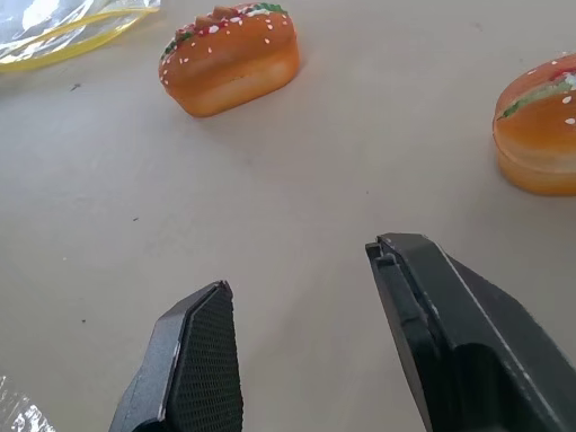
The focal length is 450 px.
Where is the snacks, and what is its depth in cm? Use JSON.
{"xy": [230, 60], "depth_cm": 21.9}
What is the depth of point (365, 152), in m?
0.193
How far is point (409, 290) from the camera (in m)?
0.071
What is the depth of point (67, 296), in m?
0.200
